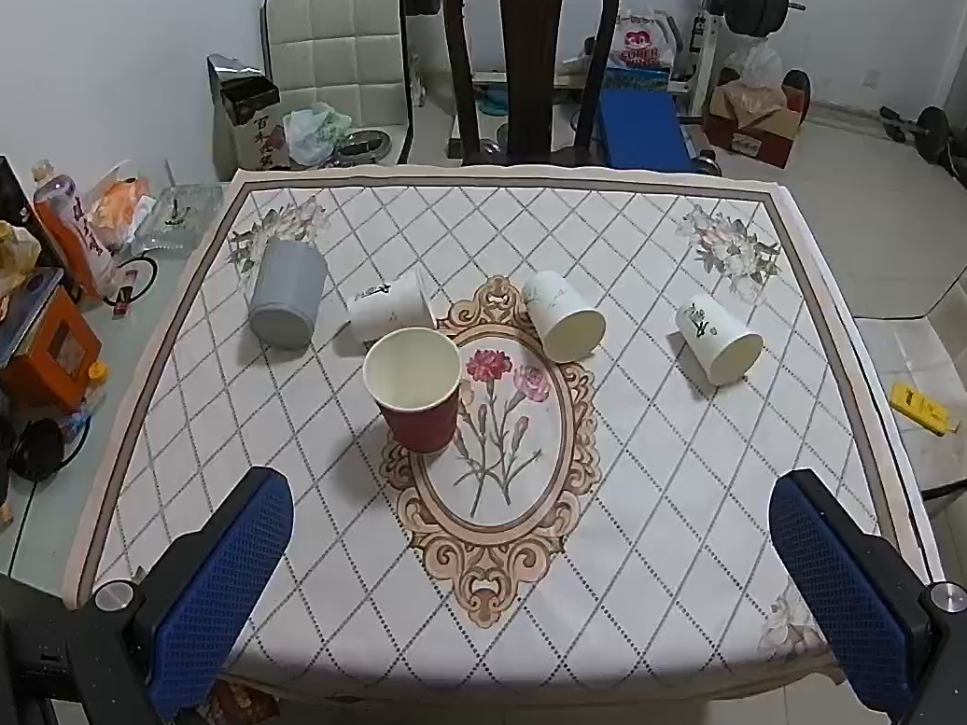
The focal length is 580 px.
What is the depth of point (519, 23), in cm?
127.1
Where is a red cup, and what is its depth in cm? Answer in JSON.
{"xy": [418, 388], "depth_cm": 49.7}
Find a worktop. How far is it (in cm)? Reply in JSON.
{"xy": [721, 494], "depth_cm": 52.9}
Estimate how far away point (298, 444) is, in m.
0.55
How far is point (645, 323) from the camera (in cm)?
67.4
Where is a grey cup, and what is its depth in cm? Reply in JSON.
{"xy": [285, 297], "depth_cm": 58.6}
